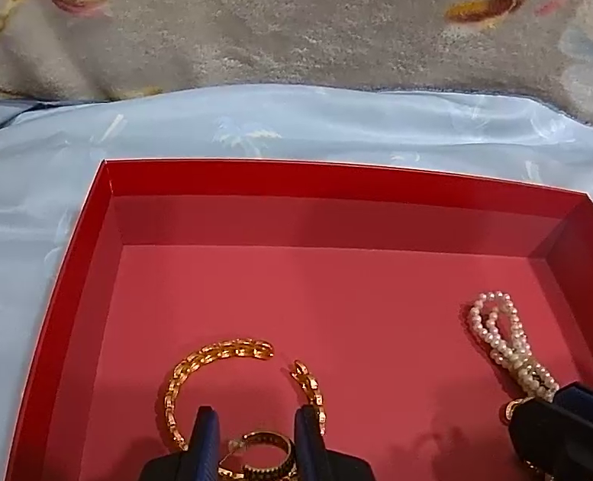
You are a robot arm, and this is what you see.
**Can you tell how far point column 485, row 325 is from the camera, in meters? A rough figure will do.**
0.20 m.

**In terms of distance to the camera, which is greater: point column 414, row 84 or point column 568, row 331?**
Point column 414, row 84.

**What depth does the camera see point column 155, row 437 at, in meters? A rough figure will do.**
0.15 m.

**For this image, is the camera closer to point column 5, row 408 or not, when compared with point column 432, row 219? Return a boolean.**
True

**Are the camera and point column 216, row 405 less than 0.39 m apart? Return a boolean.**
True

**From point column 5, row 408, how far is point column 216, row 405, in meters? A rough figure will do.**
0.09 m.

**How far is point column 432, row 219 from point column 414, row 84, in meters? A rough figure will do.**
0.14 m.

